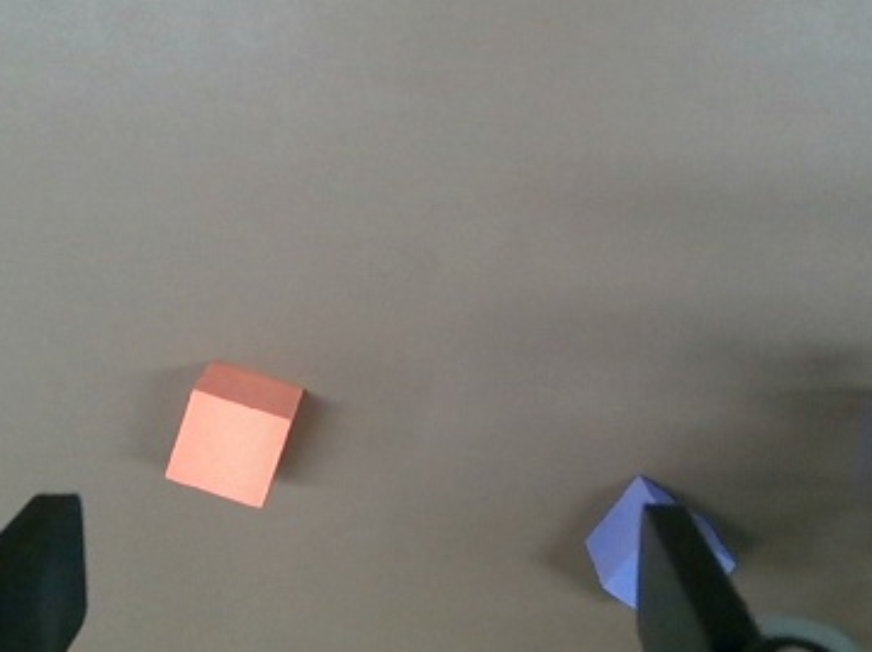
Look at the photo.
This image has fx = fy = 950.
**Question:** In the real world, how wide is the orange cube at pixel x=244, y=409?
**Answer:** Approx. 61 millimeters.

